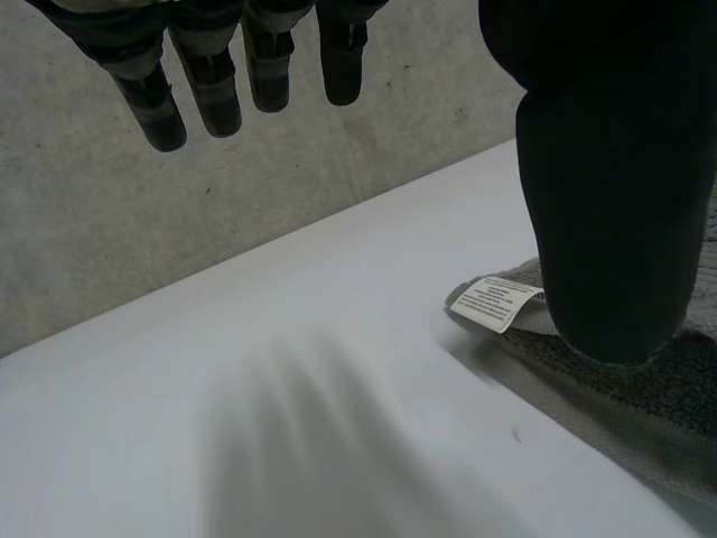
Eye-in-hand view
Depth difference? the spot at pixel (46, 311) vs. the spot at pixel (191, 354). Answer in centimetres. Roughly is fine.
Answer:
20 centimetres.
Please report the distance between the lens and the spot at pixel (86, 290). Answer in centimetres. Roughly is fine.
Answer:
58 centimetres.
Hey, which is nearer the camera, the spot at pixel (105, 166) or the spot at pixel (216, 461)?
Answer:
The spot at pixel (216, 461).
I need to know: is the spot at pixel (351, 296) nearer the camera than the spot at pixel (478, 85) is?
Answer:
Yes.
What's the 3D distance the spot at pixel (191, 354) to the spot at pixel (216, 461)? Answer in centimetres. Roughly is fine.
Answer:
15 centimetres.
